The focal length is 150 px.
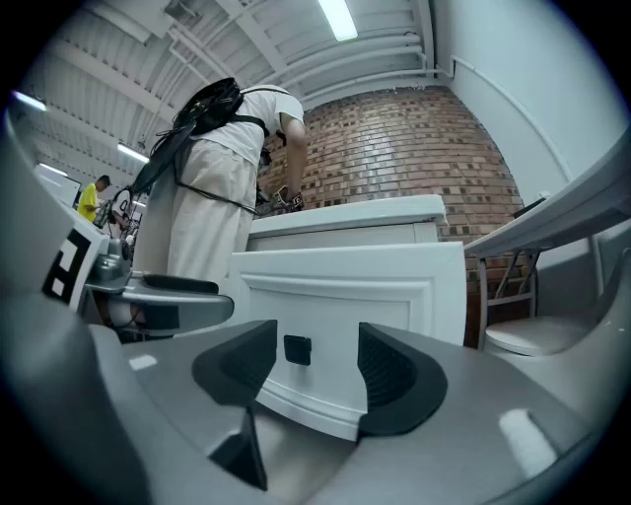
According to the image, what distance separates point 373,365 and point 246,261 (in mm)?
150

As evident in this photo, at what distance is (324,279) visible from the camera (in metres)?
0.128

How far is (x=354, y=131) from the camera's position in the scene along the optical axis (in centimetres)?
97.4

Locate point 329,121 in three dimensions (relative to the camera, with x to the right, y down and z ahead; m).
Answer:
(0.124, -1.180, 1.112)

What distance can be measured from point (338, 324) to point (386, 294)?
0.049 meters

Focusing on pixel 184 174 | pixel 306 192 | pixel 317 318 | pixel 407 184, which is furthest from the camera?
pixel 306 192

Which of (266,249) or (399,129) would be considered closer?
(266,249)

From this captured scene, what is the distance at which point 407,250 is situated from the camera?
112mm

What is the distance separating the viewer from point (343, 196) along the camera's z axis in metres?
0.908

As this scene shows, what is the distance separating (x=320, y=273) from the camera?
0.130 m

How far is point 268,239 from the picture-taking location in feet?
1.555

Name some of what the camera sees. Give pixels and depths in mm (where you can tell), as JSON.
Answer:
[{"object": "knob", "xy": [297, 350]}, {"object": "panel", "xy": [394, 287], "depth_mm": 111}]

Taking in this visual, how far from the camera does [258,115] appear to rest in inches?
18.49

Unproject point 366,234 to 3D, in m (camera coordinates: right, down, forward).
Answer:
(0.120, -0.039, 0.345)

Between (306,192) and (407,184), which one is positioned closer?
(407,184)

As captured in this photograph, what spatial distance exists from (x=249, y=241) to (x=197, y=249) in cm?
19.7

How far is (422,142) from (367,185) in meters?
0.508

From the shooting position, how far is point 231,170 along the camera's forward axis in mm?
399
